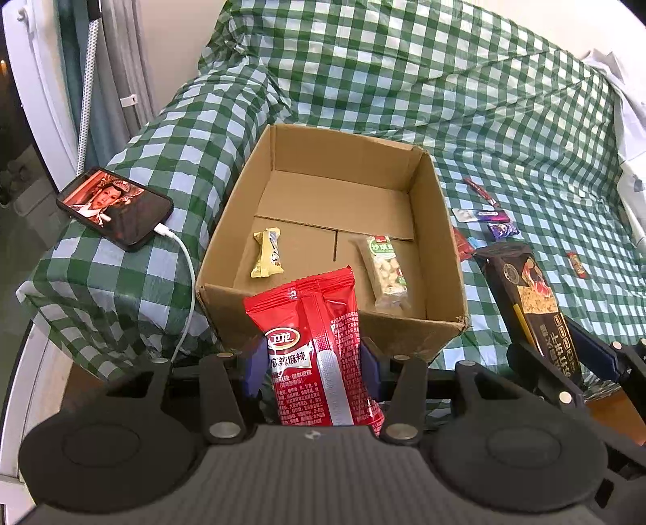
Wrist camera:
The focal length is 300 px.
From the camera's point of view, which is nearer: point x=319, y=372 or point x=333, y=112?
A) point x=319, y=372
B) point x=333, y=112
A) point x=319, y=372
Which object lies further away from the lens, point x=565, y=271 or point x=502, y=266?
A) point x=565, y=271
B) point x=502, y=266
A) point x=565, y=271
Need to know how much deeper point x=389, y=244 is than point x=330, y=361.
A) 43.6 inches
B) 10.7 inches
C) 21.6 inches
B) 10.7 inches
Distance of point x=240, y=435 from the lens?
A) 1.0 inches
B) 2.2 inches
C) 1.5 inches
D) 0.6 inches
B) 2.2 inches
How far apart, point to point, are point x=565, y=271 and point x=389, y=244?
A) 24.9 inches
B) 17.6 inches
B) 17.6 inches
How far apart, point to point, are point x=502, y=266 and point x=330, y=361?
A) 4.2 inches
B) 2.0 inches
A) 4.2 inches
